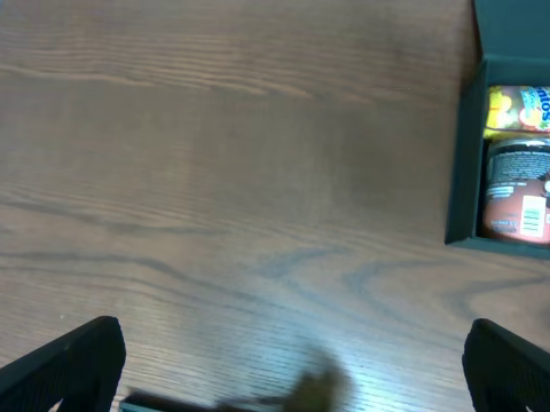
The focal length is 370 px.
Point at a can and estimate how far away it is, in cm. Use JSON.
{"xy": [523, 164], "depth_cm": 34.8}
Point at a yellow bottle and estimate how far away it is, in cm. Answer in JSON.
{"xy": [531, 110], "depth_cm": 36.4}
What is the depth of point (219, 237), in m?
0.451
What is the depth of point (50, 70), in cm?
53.2
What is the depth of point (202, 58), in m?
0.499
